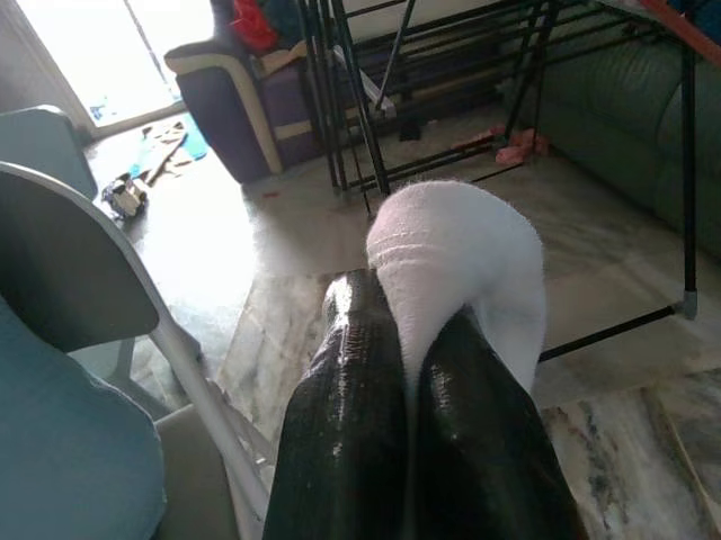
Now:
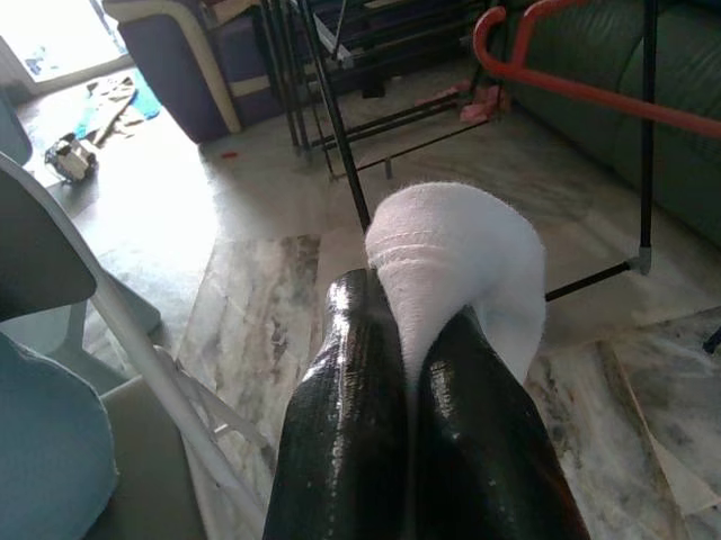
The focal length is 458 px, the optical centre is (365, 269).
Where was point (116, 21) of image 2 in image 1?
[174, 73]
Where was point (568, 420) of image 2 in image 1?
[612, 470]
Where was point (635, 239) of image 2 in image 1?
[680, 282]
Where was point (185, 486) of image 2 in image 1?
[228, 517]
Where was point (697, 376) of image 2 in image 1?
out of view
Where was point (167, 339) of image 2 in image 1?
[206, 370]
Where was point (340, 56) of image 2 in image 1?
[384, 107]
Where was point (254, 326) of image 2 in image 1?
[290, 361]
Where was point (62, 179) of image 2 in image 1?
[116, 215]
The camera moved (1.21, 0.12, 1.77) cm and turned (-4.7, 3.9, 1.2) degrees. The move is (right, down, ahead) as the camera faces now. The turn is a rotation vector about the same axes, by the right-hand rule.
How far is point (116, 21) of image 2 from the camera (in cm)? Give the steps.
Same point in image 1: (174, 73)
Lens distortion: small
Without the rotation = (174, 73) rotated by (4.7, -3.9, -1.2) degrees = (123, 24)
Parallax in x = 123 − 116 = 7 px, too small to triangulate
Depth by eye ≈ 122.3 cm
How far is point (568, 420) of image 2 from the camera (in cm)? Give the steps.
Same point in image 1: (612, 470)
Lens distortion: small
Without the rotation = (612, 470) rotated by (4.7, -3.9, -1.2) degrees = (570, 416)
Parallax in y = 416 − 420 = -4 px, too small to triangulate
Depth by eye ≈ 79.9 cm
